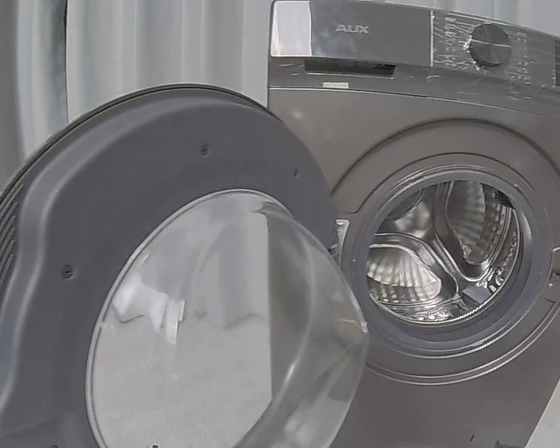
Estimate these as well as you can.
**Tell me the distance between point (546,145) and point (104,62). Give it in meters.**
approximately 1.14 meters

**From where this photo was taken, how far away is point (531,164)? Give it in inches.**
approximately 18 inches

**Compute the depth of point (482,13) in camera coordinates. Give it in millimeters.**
approximately 835 millimeters

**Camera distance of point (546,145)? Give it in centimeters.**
approximately 43 centimeters

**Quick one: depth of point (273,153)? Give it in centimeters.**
approximately 33 centimeters

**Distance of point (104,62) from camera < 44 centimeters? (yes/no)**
no

